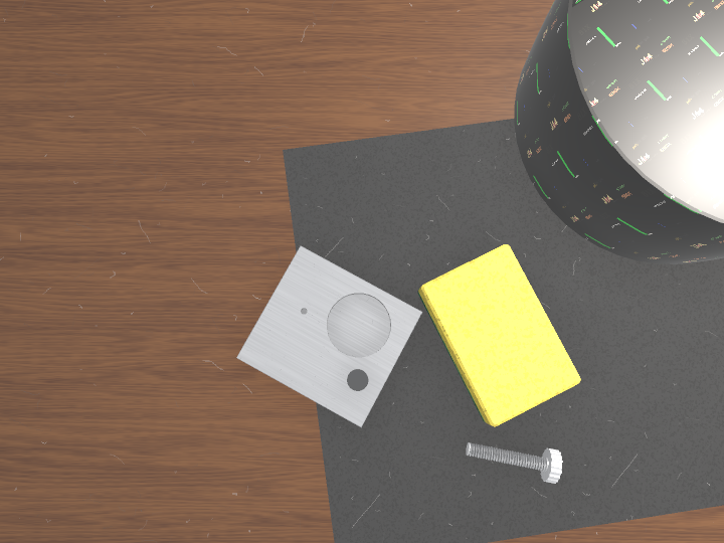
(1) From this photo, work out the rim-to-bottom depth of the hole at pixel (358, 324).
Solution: 0.8 centimetres
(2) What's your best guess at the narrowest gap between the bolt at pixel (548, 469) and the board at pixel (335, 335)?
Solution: 7.5 centimetres
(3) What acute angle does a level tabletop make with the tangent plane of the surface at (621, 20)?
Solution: 0 degrees
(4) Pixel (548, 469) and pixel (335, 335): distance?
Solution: 18.4 centimetres
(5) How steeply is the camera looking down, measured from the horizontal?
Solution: 82 degrees
